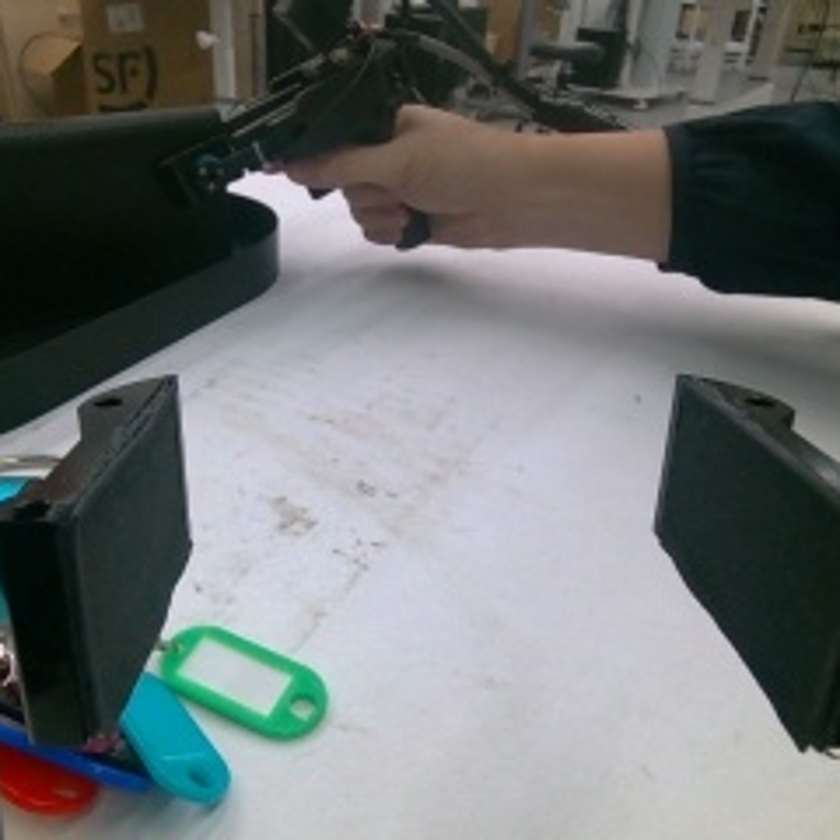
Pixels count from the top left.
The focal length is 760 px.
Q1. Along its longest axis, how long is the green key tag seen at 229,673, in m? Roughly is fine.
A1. Somewhere around 0.05 m.

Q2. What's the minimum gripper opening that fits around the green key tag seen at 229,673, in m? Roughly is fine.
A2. Approximately 0.02 m.

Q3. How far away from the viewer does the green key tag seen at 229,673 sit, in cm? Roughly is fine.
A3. About 21 cm.

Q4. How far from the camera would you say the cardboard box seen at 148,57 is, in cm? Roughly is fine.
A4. Maybe 247 cm.

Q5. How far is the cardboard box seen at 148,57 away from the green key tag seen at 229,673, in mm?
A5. The distance is about 2661 mm.

